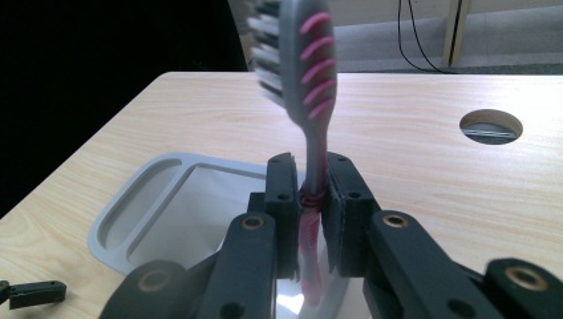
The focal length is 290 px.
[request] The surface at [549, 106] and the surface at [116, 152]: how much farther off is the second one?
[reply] Around 16.2 cm.
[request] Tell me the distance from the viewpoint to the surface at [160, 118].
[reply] Around 46.5 cm.
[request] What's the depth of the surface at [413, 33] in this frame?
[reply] Around 141.5 cm.
